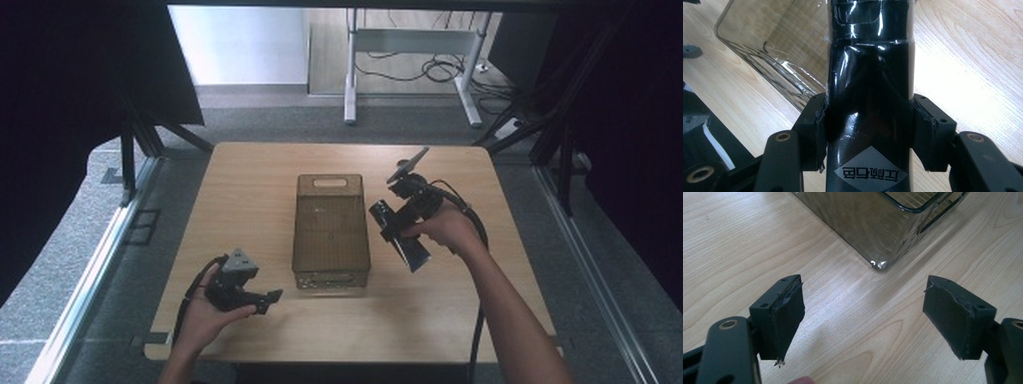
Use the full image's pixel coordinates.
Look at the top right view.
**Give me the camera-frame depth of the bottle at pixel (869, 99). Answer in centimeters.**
7.6 centimeters

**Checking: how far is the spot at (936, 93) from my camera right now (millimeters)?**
218 millimeters

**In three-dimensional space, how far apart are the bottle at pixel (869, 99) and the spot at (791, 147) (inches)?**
1.4 inches

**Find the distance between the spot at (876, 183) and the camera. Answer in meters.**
0.081 meters

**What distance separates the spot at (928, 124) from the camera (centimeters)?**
7.4 centimeters

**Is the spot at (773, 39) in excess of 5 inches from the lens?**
yes

